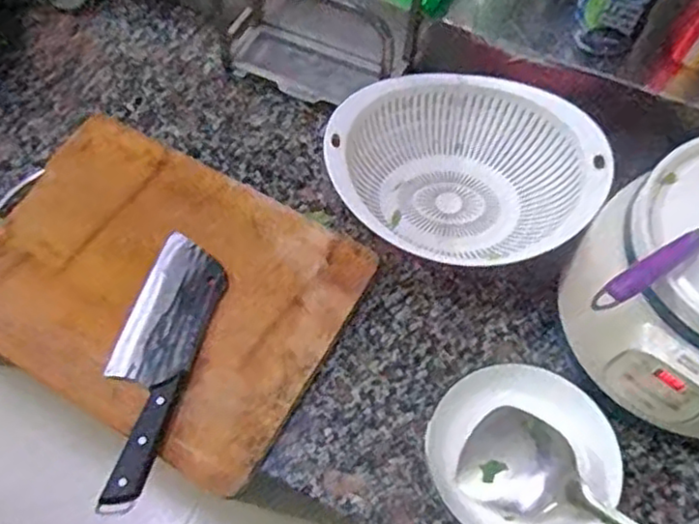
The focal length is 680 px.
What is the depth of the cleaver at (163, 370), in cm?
67.8
